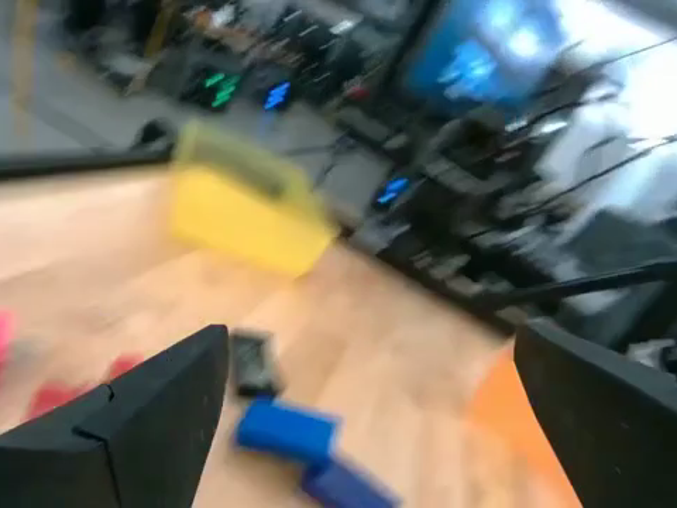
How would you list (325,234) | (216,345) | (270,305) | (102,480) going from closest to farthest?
(102,480)
(216,345)
(270,305)
(325,234)

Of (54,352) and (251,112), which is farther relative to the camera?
(251,112)

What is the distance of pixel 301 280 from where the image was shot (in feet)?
1.799

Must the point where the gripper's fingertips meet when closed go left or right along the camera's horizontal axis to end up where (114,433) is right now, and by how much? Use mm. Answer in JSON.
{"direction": "left", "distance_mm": 38}

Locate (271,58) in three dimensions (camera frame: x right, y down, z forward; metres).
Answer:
(-0.747, -2.167, 5.063)

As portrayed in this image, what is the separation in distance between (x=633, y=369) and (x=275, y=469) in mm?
261

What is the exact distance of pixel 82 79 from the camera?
141.90 inches

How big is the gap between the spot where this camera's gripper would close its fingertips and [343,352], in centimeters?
35.4

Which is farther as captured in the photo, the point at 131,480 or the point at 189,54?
the point at 189,54

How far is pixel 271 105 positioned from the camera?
5.273 meters

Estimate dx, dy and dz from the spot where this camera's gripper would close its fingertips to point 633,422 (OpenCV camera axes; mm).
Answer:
(38, 6, -38)

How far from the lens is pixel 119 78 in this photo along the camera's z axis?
382.1 centimetres

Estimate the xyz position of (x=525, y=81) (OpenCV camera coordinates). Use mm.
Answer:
(585, -542, 1445)

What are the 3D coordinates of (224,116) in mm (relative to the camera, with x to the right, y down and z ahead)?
(-1142, -1379, 4568)

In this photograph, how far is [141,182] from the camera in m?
0.559

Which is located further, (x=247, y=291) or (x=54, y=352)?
(x=247, y=291)

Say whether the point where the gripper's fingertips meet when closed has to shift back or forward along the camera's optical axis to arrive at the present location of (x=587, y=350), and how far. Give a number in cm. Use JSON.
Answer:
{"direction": "back", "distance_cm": 2.3}

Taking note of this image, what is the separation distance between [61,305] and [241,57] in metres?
4.861

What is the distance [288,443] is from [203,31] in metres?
4.685

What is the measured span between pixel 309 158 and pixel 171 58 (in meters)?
1.576

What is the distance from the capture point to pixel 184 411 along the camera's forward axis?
3.18 inches

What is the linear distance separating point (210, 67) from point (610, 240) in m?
3.780

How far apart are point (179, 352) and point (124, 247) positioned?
0.374m

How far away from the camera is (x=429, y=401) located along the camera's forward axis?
1.486 ft

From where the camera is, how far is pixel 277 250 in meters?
0.520

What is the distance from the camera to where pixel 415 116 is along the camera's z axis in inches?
46.29

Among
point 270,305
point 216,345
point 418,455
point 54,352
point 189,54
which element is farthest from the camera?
point 189,54
